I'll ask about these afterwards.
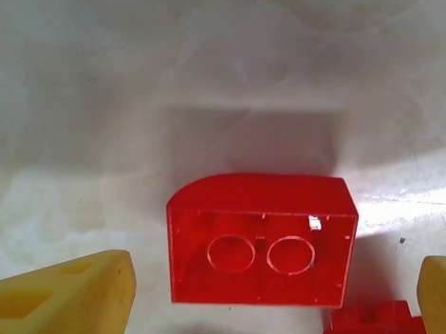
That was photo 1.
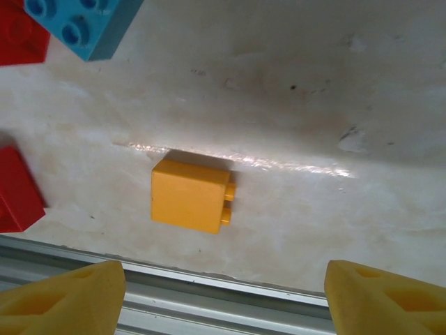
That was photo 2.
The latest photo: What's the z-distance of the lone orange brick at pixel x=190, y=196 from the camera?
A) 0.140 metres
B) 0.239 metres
A

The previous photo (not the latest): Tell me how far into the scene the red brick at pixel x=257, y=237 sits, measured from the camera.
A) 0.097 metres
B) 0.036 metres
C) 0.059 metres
A

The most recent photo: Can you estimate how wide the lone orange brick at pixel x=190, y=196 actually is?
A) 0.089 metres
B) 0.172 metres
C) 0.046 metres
C

